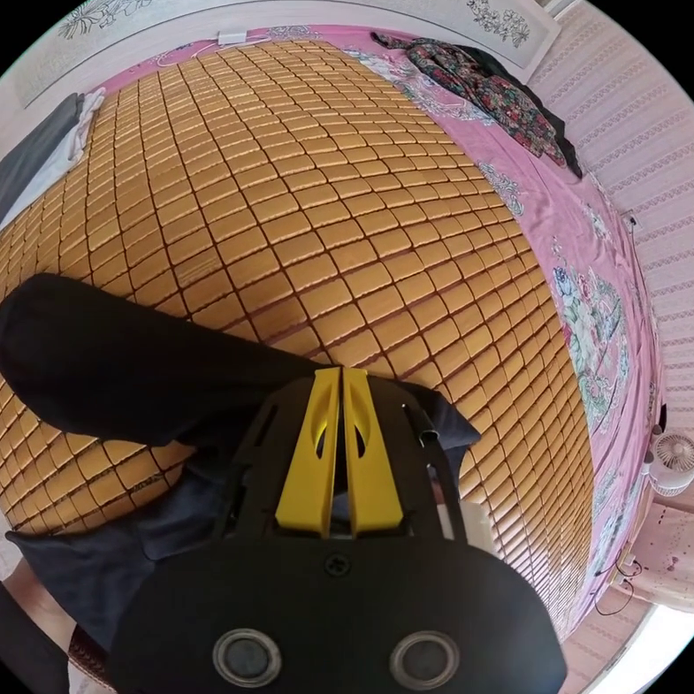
**If I'm looking through this camera, how far away is the spot at x=137, y=277? Round it.**
6 in

**Say the depth of the spot at x=185, y=286. Round it.**
7 in

**Give an estimate of the distance between the spot at x=309, y=255 and the spot at x=137, y=277. Round it.**
6 in

**Which of these two is further from the camera: the spot at x=156, y=353, the spot at x=501, y=446?**
the spot at x=501, y=446

**Can you see whether the spot at x=309, y=255 or the spot at x=173, y=354 is farther from the camera?**
the spot at x=309, y=255

**Estimate the distance between the camera and the spot at x=221, y=180. Round it.**
8 in

**Not the pixel distance, the real one: how far is the spot at x=156, y=353 from the spot at x=501, y=446? Round it.**
13 in

